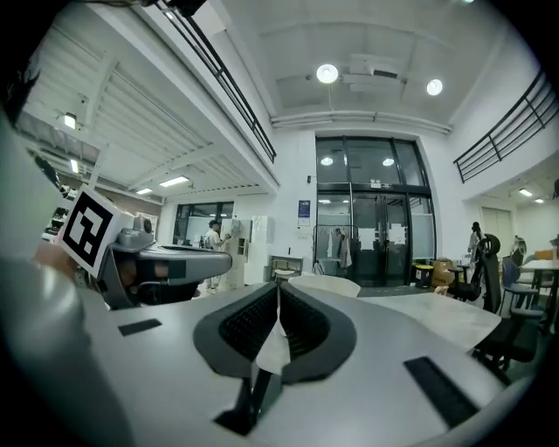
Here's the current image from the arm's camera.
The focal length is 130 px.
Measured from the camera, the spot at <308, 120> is 327.6cm away.
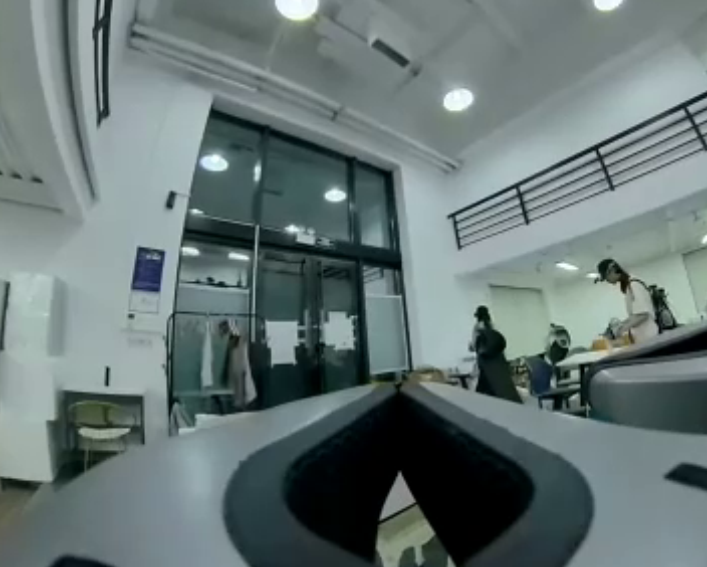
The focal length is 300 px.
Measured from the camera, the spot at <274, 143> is 423.6cm away.
